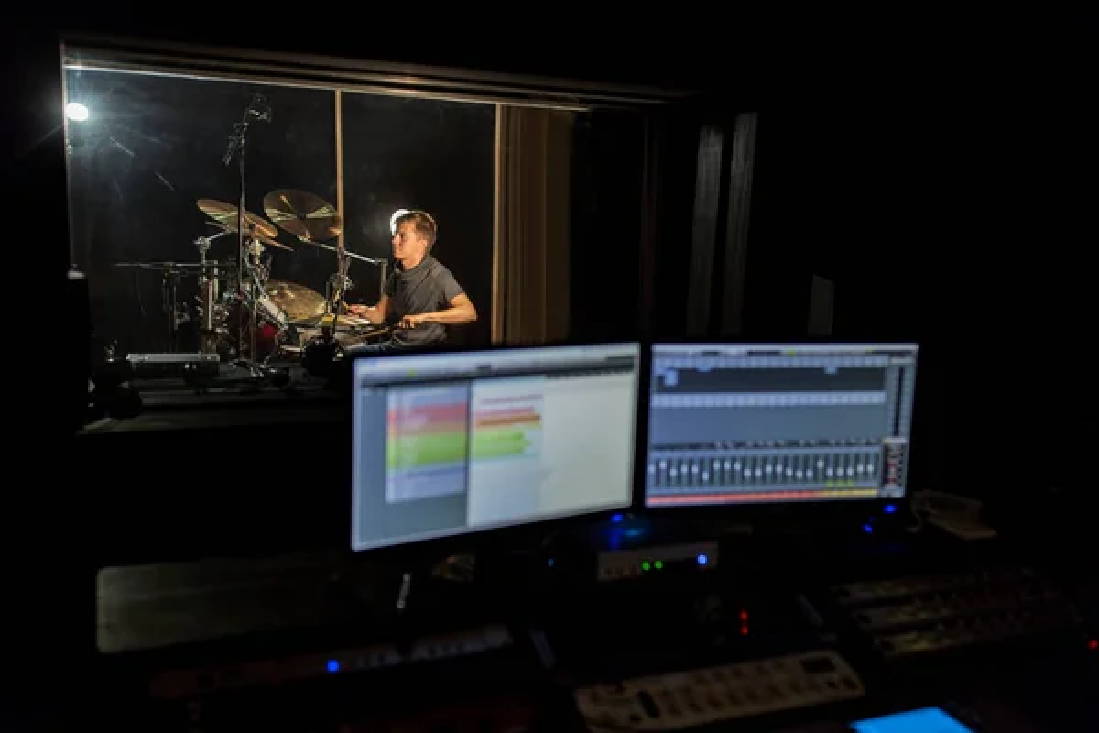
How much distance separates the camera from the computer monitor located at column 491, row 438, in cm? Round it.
237 centimetres
